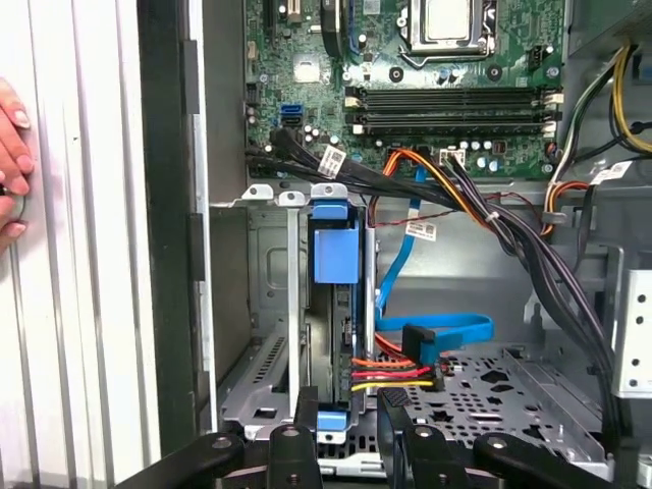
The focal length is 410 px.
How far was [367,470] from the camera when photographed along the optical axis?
0.641 feet

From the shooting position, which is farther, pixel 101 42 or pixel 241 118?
pixel 101 42

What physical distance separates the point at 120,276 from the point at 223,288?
0.156m

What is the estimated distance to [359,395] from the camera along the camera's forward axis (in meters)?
0.214

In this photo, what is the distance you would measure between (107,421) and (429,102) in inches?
16.44

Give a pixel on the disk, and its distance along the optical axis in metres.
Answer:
(335,307), 0.204 metres

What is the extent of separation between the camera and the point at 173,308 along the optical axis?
7.37 inches

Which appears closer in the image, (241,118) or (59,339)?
(241,118)

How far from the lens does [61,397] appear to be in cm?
39.6

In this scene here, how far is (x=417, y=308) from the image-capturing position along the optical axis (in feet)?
1.172

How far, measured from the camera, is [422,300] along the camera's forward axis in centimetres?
35.6

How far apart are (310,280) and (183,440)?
9.9cm

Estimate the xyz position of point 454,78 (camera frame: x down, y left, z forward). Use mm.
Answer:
(-133, -102, 312)

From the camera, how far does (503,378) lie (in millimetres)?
305

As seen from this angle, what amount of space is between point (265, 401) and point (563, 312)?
0.176 metres

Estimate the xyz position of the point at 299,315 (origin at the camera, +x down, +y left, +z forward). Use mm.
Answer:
(33, 13, 204)

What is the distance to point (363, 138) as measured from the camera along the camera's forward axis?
32.2 cm

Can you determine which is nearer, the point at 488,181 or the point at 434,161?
the point at 434,161
